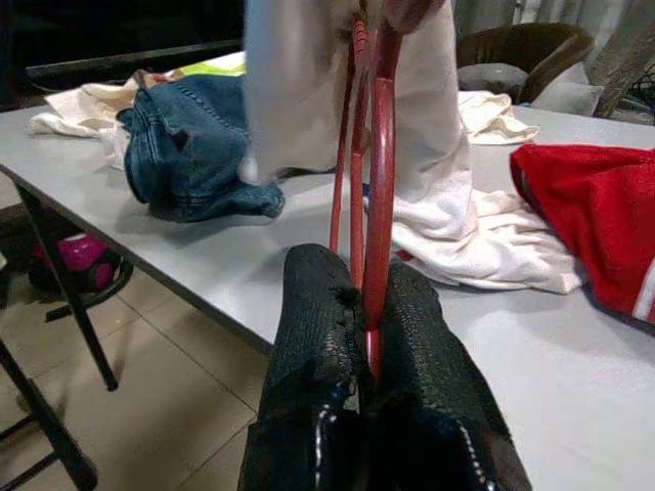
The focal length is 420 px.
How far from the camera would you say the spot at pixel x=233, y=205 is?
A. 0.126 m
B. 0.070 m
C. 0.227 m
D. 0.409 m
D
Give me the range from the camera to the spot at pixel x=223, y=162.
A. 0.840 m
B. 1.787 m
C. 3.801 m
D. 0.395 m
D
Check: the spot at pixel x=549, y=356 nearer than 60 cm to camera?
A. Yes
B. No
A
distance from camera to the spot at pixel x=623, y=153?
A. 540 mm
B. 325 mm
B
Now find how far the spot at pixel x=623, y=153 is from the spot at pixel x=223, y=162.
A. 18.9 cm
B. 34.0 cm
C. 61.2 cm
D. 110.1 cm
B
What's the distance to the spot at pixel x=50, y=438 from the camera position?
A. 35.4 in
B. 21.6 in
A
